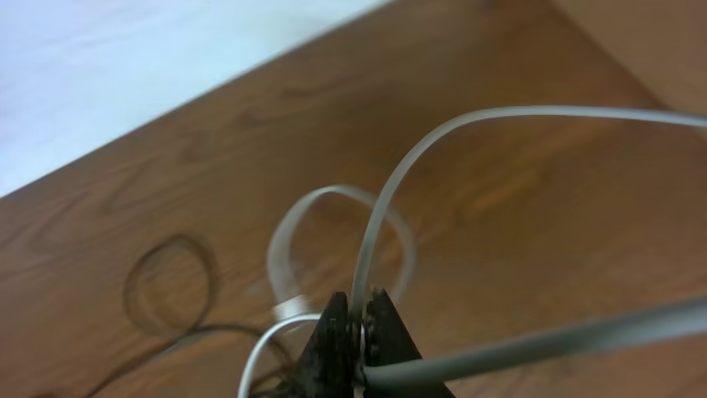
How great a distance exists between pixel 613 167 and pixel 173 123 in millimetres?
586

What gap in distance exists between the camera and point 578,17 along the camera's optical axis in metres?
0.481

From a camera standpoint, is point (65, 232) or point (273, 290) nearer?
point (273, 290)

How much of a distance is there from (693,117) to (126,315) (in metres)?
0.713

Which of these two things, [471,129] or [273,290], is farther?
[471,129]

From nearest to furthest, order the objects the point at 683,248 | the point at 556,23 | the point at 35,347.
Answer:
the point at 683,248 → the point at 35,347 → the point at 556,23

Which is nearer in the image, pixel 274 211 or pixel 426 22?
pixel 274 211

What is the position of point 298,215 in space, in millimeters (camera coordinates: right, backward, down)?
(-64, -450, 22)

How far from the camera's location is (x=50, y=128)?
0.468m

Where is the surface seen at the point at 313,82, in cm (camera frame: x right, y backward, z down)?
(-5.4, -52.1, -16.7)

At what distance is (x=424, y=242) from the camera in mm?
413

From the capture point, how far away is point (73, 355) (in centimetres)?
42.8

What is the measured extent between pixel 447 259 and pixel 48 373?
19.36 inches

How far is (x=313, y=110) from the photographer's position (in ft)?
1.654

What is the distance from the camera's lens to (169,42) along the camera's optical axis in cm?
44.8

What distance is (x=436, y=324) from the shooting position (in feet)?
1.245

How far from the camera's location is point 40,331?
446 millimetres

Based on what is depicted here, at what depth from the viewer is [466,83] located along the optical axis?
48.1 centimetres

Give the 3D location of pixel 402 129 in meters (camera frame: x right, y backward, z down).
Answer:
(0.069, -0.471, -0.089)

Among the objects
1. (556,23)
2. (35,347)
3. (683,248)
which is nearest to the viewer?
(683,248)

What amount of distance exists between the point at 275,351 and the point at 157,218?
0.242 meters

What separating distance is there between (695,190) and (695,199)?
0.035 feet

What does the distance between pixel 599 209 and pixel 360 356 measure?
43.1 centimetres
